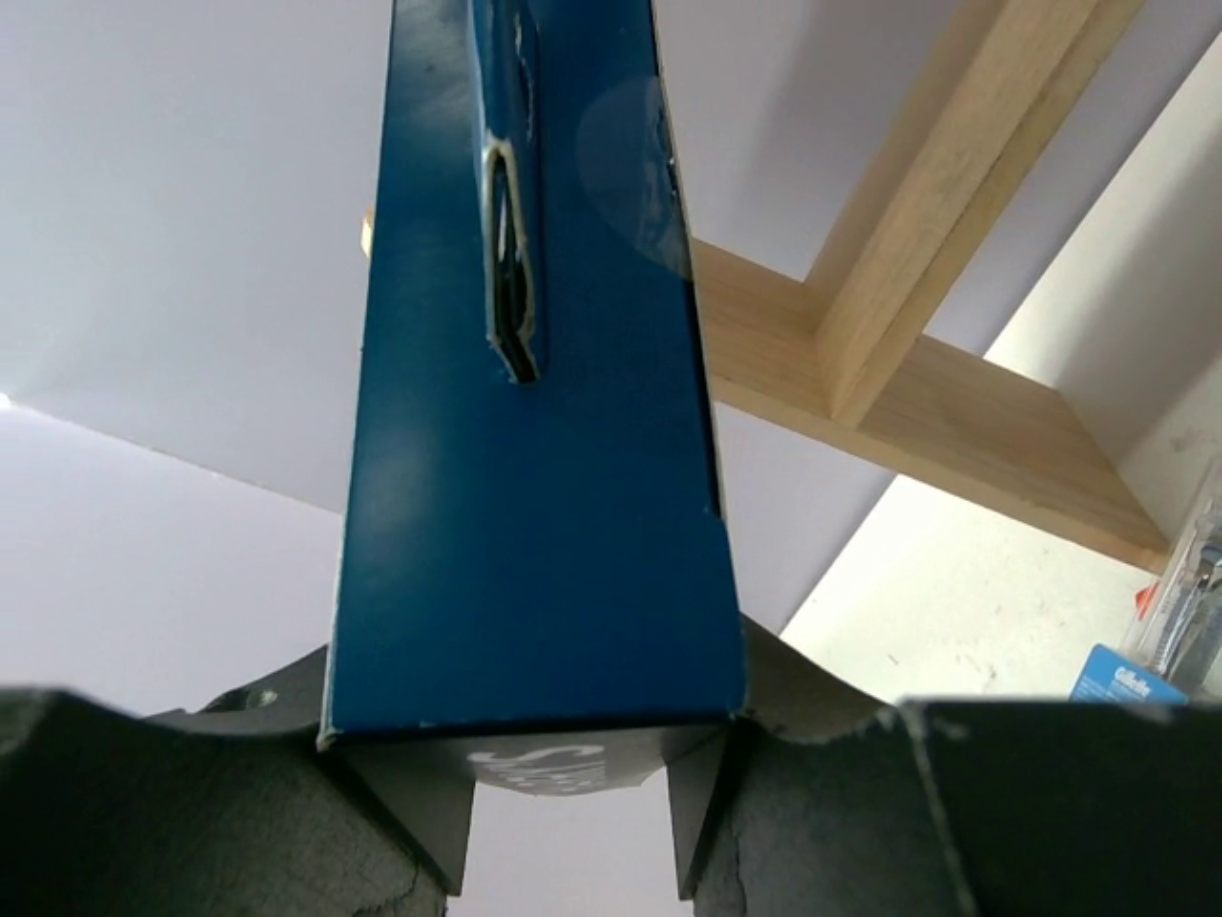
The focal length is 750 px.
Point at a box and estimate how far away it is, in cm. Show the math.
Position in the image: (526, 478)
Edges: (361, 374), (711, 409)
Apparent size = sqrt((711 - 361)**2 + (409 - 374)**2) = 352 px
Real size ~ 3.2 cm
Depth = focal length * real size / apparent size = 750 * 3.2 / 352 = 6.8 cm
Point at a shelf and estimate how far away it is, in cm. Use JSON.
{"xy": [917, 287], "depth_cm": 34.5}
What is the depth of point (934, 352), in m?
0.525
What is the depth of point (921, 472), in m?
0.399
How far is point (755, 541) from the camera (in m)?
0.839
